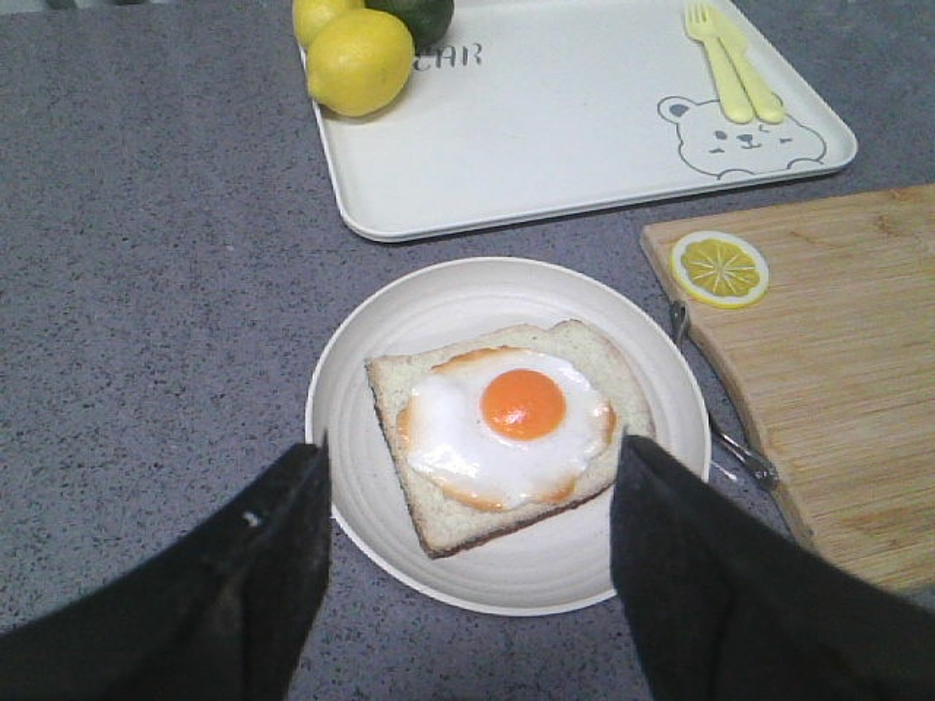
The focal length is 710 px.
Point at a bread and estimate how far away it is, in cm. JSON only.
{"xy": [449, 526], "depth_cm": 32.4}
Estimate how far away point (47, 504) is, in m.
0.337
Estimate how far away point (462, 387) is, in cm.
35.9
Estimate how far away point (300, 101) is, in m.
0.531
